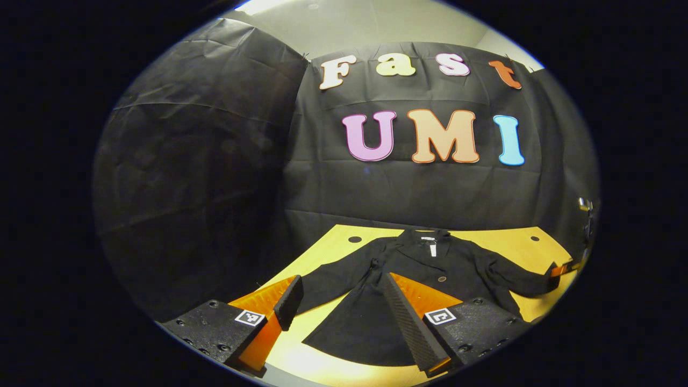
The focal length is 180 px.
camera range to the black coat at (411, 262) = 0.44 m.
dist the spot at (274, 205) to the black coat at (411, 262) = 0.78 m.
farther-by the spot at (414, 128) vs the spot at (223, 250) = 0.20 m.
